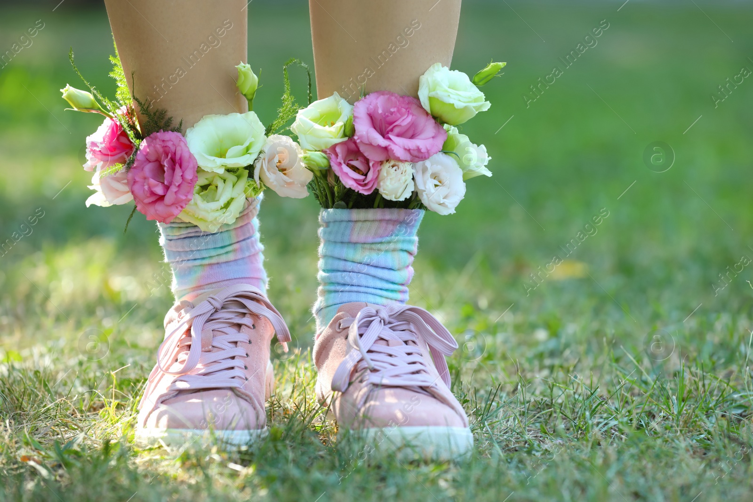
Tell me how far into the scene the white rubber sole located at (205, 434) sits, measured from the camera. 732mm
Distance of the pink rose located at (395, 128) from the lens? 778mm
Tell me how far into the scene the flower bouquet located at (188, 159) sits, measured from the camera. 780mm
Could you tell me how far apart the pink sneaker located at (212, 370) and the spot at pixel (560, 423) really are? 269mm
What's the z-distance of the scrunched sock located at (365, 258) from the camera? 813mm
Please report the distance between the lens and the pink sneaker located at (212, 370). 776mm
